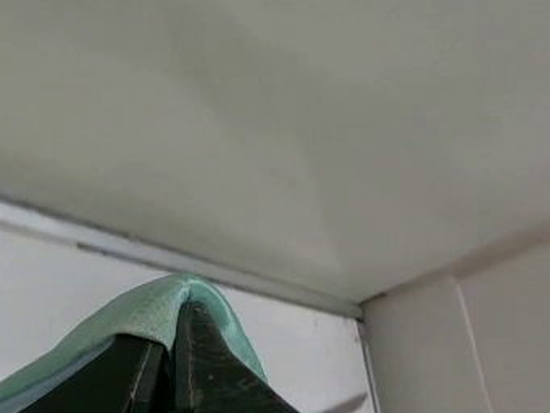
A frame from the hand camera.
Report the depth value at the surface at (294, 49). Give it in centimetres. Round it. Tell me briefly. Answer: The surface at (294, 49) has a depth from the camera of 48 centimetres.
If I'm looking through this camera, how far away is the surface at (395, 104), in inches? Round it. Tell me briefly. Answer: The surface at (395, 104) is at a depth of 22 inches.
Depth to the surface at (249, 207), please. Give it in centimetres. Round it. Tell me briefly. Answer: The surface at (249, 207) lies at roughly 69 centimetres from the camera.
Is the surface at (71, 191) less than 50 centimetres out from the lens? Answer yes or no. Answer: No
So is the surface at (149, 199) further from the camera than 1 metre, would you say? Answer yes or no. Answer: No
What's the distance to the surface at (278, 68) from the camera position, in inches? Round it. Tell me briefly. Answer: Measured from the camera, the surface at (278, 68) is 19 inches away.
